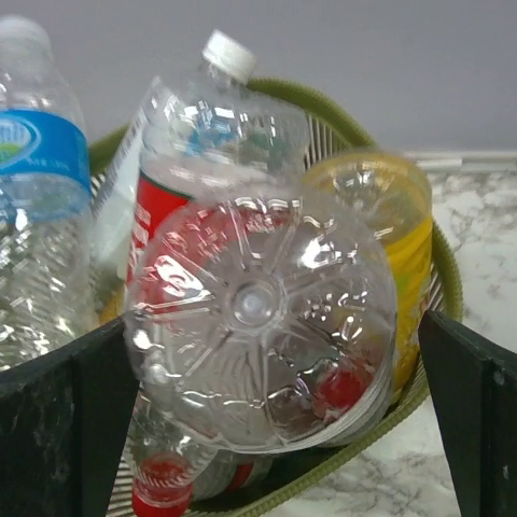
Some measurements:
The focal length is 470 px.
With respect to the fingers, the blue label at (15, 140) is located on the left.
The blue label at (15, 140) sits 24.1 centimeters from the camera.
